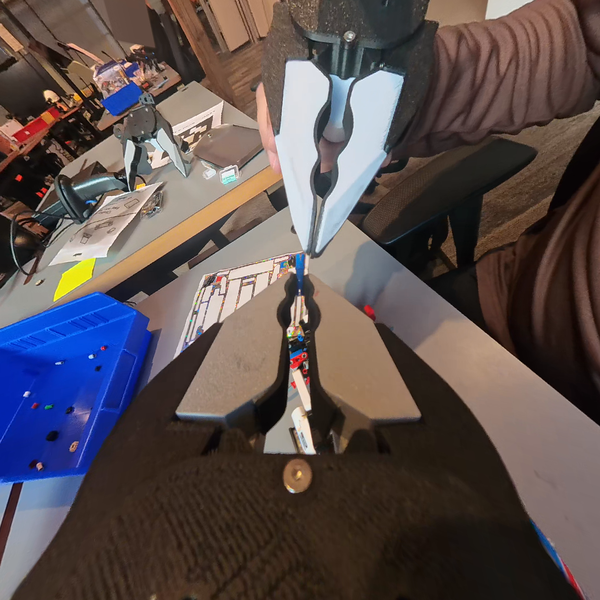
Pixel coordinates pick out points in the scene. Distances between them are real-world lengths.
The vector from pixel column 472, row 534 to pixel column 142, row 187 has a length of 0.704 m.
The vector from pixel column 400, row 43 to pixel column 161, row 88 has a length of 2.584 m.
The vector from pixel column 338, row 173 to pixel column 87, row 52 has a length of 4.458 m.
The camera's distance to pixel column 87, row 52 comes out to 2.790 m.
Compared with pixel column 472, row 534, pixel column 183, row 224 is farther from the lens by 0.379 m.
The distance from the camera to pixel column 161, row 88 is 1.926 m.
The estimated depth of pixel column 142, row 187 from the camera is 0.559 m.
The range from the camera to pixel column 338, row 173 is 0.132 m.
